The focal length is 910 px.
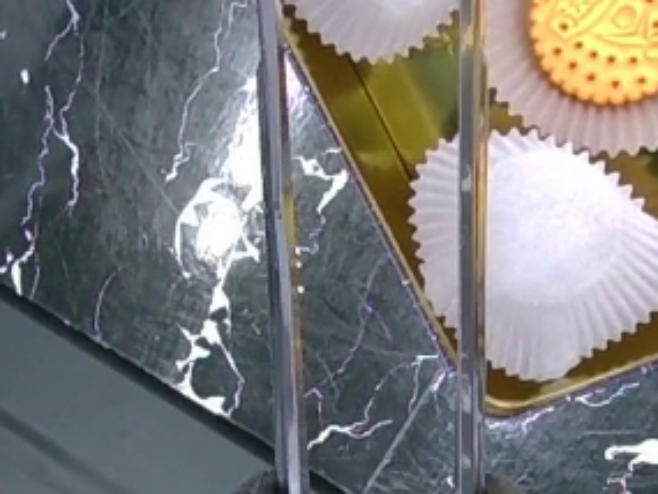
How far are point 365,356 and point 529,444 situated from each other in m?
0.066

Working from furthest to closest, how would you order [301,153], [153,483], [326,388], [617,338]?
[153,483] → [326,388] → [301,153] → [617,338]

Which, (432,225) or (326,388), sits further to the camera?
(326,388)

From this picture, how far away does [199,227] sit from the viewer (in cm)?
33.0

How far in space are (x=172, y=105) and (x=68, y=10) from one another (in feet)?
0.153

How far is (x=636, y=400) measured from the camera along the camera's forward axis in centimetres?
29.2

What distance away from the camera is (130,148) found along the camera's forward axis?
33.1 centimetres

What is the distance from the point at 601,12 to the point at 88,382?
23.5 centimetres

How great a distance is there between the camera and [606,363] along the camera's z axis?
0.254 m

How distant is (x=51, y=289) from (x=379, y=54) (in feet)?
0.562

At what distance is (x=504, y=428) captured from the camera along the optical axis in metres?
0.311

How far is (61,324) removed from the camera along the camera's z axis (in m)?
0.362

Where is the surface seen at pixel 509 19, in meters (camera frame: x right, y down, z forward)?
(0.049, -0.061, 0.253)

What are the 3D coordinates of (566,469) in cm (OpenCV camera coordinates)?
(8.4, 7.8, 30.7)

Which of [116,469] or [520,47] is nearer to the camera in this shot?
[520,47]

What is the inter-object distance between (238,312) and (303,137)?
0.229 ft

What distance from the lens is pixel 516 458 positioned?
313mm

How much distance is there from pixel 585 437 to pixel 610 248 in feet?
0.271

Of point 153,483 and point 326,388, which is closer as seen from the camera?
point 326,388

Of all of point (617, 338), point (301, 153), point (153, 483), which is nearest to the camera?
point (617, 338)

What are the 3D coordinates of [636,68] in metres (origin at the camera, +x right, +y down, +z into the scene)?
(0.084, -0.048, 0.250)

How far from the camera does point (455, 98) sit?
0.845 feet

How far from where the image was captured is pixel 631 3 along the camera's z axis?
0.810 ft
